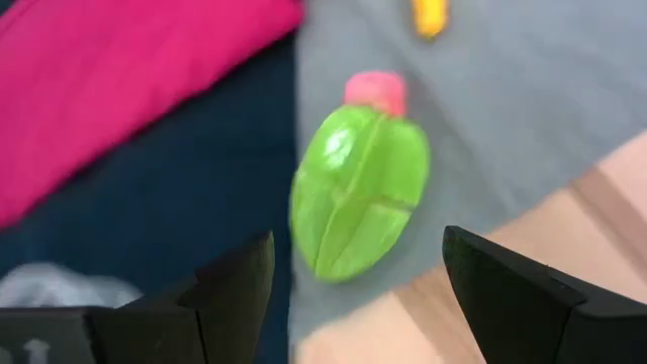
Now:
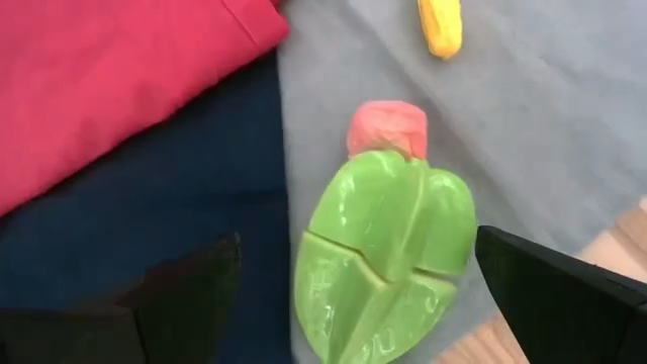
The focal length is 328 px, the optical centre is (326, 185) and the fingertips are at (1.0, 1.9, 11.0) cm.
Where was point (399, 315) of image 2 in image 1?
[364, 235]
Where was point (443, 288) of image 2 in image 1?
[398, 215]
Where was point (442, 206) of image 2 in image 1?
[401, 151]
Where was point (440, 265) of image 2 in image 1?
[396, 194]
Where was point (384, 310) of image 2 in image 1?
[352, 227]
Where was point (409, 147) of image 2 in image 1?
[385, 106]
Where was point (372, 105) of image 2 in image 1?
[359, 75]
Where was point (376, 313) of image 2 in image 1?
[345, 228]
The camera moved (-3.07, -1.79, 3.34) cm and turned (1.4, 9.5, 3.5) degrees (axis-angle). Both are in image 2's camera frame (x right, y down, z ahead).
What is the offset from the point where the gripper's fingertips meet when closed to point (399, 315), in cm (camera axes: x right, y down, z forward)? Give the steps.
Match in image 1: (364, 235)
Lens distortion: small
With the camera's turn undone = (364, 235) rotated by (-1.4, -9.5, -3.5) degrees = (313, 242)
Disparity in x = 313 − 399 = -86 px
Pixels from centre = 313 − 326 = -13 px
Depth = (focal length × move right − pixels from centre × move ahead) / disparity = (328 × (-3.07) − (-13) × 3.34) / (-86) = (-1006.96 − (-43.42)) / (-86) = -963.54 / (-86) = 11.2 cm
Right of the camera = (x − centre x) × depth / focal length = (399 − 326) × 11.2 / 328 = 2.5 cm
Down from the camera = (y − centre y) × depth / focal length = (315 − 185) × 11.2 / 328 = 4.4 cm
From the fingertips = (right, down, depth) − fingertips = (2.5, 4.4, 11.2) − (1.0, 1.9, 11.0) = (1.5, 2.5, 0.2) cm
Would closing now pinch that exact spot? no
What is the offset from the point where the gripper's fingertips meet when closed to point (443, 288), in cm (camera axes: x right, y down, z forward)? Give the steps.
Match in image 1: (398, 215)
Lens distortion: small
With the camera's turn undone = (398, 215) rotated by (-1.4, -9.5, -3.5) degrees = (345, 220)
Disparity in x = 345 − 443 = -98 px
Pixels from centre = 345 − 326 = 19 px
Depth = (focal length × move right − pixels from centre × move ahead) / disparity = (328 × (-3.07) − 19 × 3.34) / (-98) = (-1006.96 − 63.46) / (-98) = -1070.42 / (-98) = 10.9 cm
Right of the camera = (x − centre x) × depth / focal length = (443 − 326) × 10.9 / 328 = 3.9 cm
Down from the camera = (y − centre y) × depth / focal length = (288 − 185) × 10.9 / 328 = 3.4 cm
From the fingertips = (right, down, depth) − fingertips = (3.9, 3.4, 10.9) − (1.0, 1.9, 11.0) = (2.9, 1.5, -0.1) cm
Would closing now pinch that exact spot? maybe
